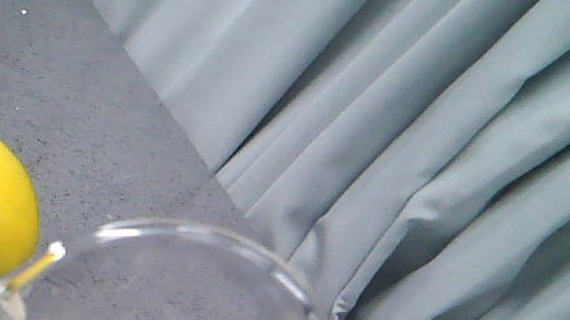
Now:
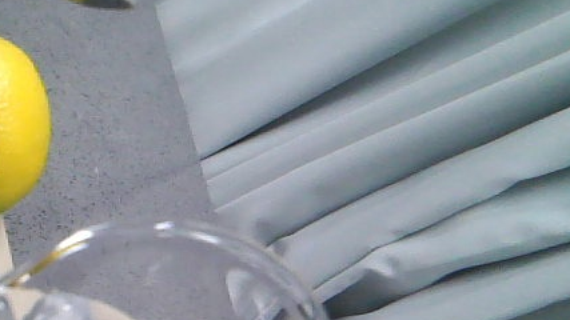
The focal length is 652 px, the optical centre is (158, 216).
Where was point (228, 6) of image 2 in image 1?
[191, 20]
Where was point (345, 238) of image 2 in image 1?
[378, 196]
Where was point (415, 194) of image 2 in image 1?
[431, 129]
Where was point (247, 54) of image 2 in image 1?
[223, 57]
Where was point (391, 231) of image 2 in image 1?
[420, 174]
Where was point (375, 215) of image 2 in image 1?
[399, 164]
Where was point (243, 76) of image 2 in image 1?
[227, 80]
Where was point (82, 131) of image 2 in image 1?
[84, 184]
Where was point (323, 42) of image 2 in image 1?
[289, 19]
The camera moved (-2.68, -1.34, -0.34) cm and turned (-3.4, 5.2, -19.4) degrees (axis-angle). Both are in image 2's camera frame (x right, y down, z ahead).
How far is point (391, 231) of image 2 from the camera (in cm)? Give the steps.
Match in image 1: (420, 174)
Lens distortion: small
With the camera's turn undone = (420, 174) rotated by (3.4, -5.2, 19.4) degrees = (360, 215)
Disparity in x = 360 − 391 = -31 px
Pixels from centre = 360 − 158 = 202 px
Depth = (focal length × move right − pixels from centre × move ahead) ÷ disparity = (652 × (-2.68) − 202 × (-0.34)) ÷ (-31) = (-1747.36 − (-68.68)) ÷ (-31) = -1678.68 ÷ (-31) = 54.2 cm
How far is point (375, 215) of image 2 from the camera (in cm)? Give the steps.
Match in image 1: (399, 164)
Lens distortion: small
With the camera's turn undone = (399, 164) rotated by (3.4, -5.2, 19.4) degrees = (345, 199)
Disparity in x = 345 − 375 = -30 px
Pixels from centre = 345 − 158 = 187 px
Depth = (focal length × move right − pixels from centre × move ahead) ÷ disparity = (652 × (-2.68) − 187 × (-0.34)) ÷ (-30) = (-1747.36 − (-63.58)) ÷ (-30) = -1683.78 ÷ (-30) = 56.1 cm
